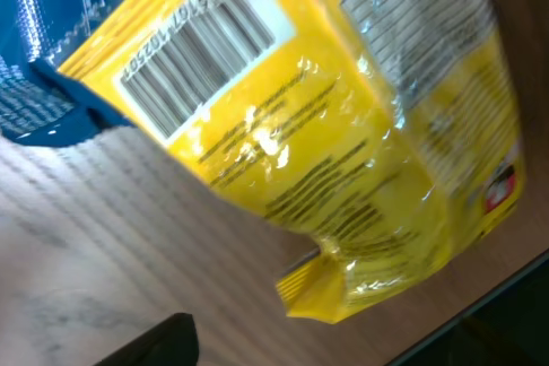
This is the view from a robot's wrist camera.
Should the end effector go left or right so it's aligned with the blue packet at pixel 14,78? left
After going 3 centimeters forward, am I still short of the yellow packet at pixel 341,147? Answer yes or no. no
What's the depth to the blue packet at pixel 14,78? 9.1 centimeters
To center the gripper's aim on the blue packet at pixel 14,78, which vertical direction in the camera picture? up
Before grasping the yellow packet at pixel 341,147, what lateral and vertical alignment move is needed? right: 0.6 centimeters; up: 4.5 centimeters
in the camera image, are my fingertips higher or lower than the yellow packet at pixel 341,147 lower
